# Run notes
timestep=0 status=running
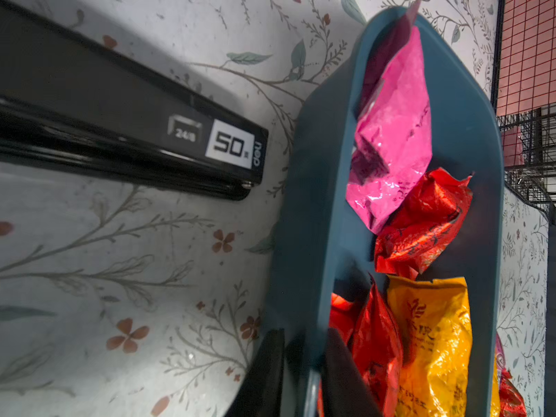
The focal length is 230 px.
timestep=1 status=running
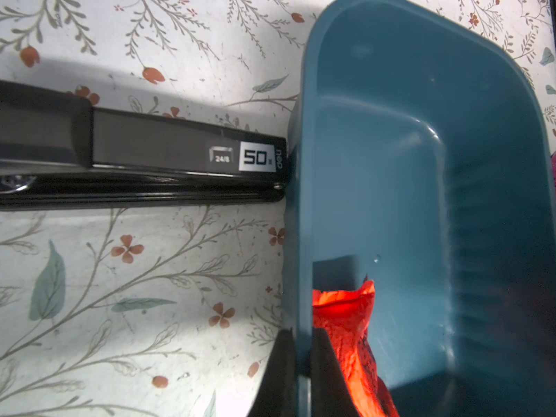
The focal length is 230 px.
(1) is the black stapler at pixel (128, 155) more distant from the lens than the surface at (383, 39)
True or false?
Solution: false
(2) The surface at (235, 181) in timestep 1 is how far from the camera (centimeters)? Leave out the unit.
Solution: 11.8
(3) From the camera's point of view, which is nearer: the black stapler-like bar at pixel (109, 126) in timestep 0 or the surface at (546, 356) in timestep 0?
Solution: black stapler-like bar at pixel (109, 126) in timestep 0
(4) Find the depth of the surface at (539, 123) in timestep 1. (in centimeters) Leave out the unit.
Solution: 13.0
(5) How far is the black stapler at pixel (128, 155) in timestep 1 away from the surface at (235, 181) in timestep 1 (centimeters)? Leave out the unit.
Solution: 4.3
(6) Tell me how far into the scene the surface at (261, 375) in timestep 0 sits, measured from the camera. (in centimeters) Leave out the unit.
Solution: 6.9
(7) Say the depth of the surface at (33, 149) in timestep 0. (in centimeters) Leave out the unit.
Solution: 9.0
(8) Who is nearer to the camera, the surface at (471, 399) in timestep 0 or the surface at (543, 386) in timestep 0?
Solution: surface at (471, 399) in timestep 0
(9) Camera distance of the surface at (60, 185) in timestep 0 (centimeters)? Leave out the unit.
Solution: 9.8
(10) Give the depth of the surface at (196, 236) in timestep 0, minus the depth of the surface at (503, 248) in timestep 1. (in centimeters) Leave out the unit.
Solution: -2.4
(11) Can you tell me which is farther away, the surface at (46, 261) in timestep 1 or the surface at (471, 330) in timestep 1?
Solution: surface at (471, 330) in timestep 1
